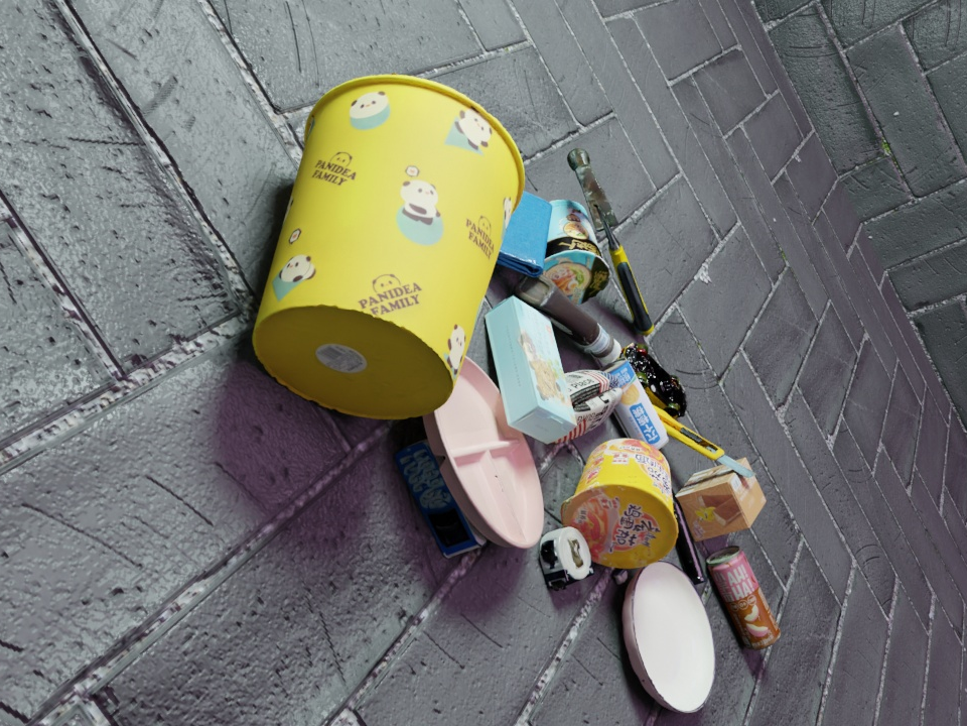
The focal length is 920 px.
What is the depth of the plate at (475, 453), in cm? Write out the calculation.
Edges: (449, 397), (533, 545)
True size parallel to the image plane ~ 18.4 cm
Apparent size = sqrt((533 - 449)**2 + (545 - 397)**2) = 170 px
Depth = focal length * true size / apparent size = 920 * 18.4 / 170 = 99.6 cm
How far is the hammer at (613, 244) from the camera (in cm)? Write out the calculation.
Edges: (575, 148), (650, 335)
True size parallel to the image plane ~ 29.1 cm
Apparent size = sqrt((650 - 575)**2 + (335 - 148)**2) = 201 px
Depth = focal length * true size / apparent size = 920 * 29.1 / 201 = 133.2 cm
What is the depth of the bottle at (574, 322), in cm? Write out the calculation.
Edges: (521, 278), (618, 358)
True size parallel to the image plane ~ 17.0 cm
Apparent size = sqrt((618 - 521)**2 + (358 - 278)**2) = 126 px
Depth = focal length * true size / apparent size = 920 * 17.0 / 126 = 124.1 cm
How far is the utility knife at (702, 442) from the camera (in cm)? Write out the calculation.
Edges: (656, 411), (754, 476)
True size parallel to the image plane ~ 17.2 cm
Apparent size = sqrt((754 - 656)**2 + (476 - 411)**2) = 118 px
Depth = focal length * true size / apparent size = 920 * 17.2 / 118 = 134.1 cm
